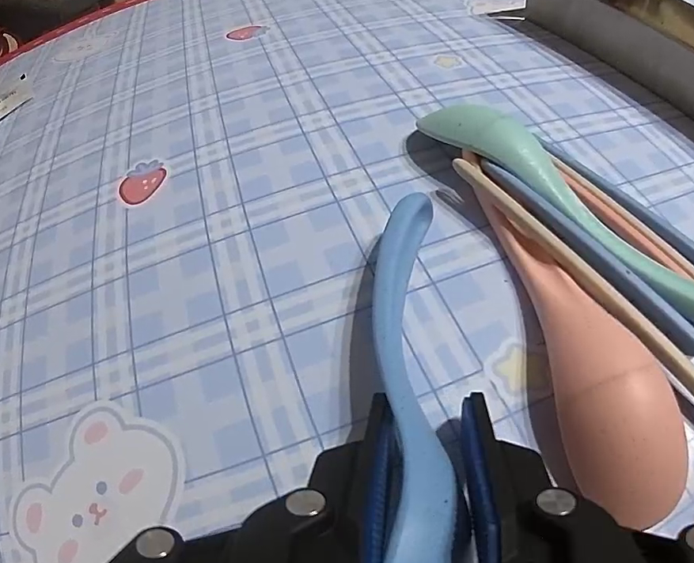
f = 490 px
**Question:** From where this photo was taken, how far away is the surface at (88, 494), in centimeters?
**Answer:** Roughly 12.4 cm from the viewpoint.

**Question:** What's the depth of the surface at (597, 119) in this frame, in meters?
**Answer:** It's about 0.213 m away.

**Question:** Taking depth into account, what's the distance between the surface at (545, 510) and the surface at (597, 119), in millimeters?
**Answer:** Around 209 mm, point to point.

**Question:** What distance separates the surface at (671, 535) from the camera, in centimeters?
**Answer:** Around 9.7 cm.

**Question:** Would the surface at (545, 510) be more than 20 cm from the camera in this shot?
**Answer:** No

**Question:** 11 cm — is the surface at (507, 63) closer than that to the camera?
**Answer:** No

